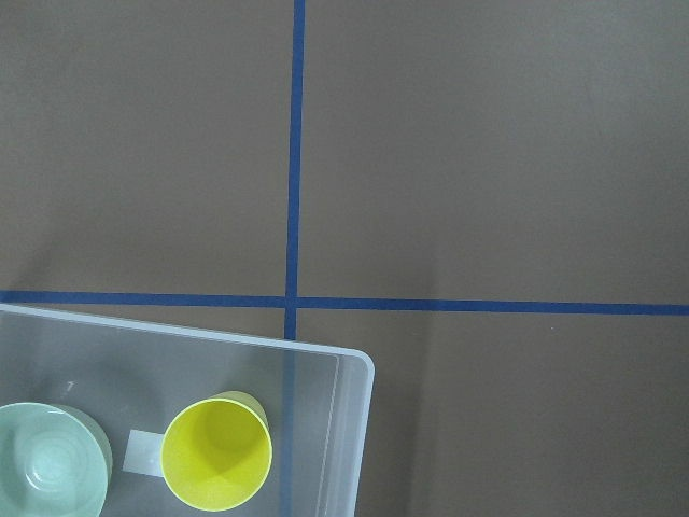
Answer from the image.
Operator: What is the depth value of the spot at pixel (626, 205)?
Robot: Roughly 0.471 m
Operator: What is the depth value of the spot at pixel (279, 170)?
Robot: Roughly 0.447 m
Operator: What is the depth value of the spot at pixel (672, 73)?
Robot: Roughly 0.483 m
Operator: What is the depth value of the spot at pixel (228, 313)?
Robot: Roughly 0.436 m
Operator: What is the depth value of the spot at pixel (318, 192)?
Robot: Roughly 0.448 m
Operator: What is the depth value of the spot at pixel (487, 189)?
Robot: Roughly 0.461 m
